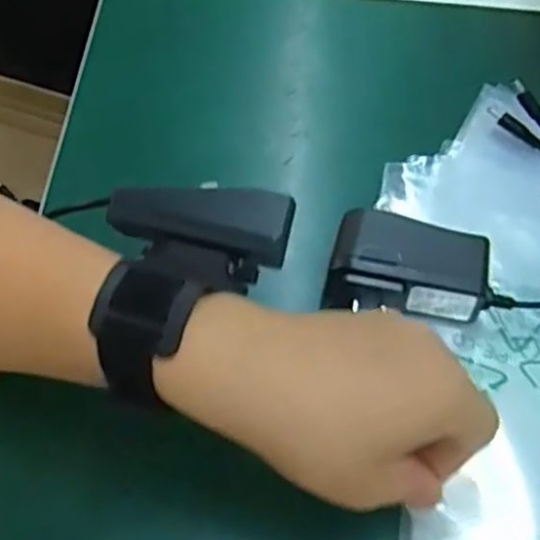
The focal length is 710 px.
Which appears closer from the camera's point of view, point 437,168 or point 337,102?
point 437,168

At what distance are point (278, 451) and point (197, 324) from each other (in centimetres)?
5.2

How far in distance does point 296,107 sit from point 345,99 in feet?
0.117

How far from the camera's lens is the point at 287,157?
1.770 feet

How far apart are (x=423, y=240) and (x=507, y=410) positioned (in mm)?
87

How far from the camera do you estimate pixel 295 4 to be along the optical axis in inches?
19.44

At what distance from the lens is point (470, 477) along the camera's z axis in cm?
31.4

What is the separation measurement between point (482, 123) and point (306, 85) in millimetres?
140

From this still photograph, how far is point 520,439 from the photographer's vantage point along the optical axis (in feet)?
1.067

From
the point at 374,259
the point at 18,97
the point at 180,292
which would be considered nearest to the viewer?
the point at 180,292

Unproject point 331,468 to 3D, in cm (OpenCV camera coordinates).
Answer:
(2.1, 6.8, 24.6)

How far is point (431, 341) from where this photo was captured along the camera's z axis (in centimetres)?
25.3

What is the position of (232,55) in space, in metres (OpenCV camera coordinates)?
(-0.027, -0.152, 0.503)

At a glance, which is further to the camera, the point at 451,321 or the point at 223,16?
the point at 223,16

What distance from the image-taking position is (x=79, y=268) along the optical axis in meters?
0.272

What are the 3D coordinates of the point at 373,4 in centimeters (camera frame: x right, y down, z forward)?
(7.0, -18.2, 49.5)

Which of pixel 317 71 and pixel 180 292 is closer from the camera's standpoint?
pixel 180 292

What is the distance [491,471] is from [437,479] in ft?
0.158

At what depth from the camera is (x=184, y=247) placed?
0.268 metres

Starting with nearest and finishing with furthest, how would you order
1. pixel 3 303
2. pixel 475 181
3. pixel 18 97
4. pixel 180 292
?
pixel 180 292 → pixel 3 303 → pixel 475 181 → pixel 18 97

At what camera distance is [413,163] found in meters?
0.415

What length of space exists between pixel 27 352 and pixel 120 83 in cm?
26.8

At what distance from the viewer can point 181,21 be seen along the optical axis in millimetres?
485
